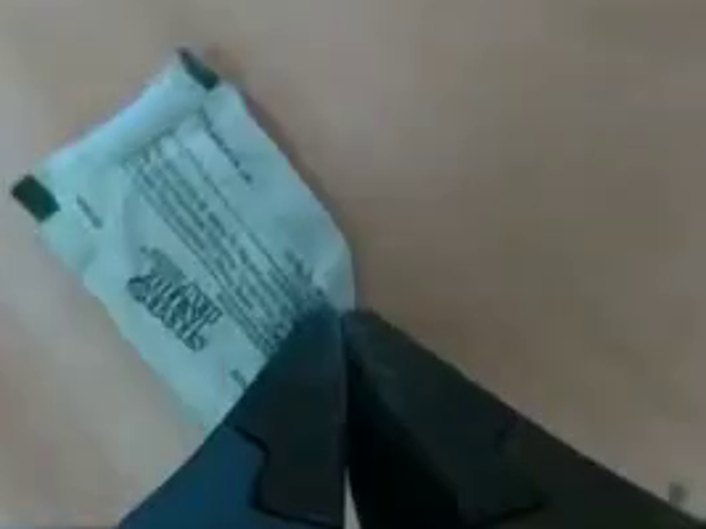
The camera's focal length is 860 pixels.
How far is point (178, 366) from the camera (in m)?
0.115
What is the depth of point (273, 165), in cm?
10.8
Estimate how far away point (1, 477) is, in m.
0.127
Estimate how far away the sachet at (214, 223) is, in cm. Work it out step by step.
Actual size ≈ 3.2 cm
Edge pixels: (108, 311), (286, 165)
Size in the image = √((286 - 108)² + (311 - 165)²) = 230 px
Depth = focal length · actual size / size in the image = 860 · 3.2 / 230 = 12.0 cm
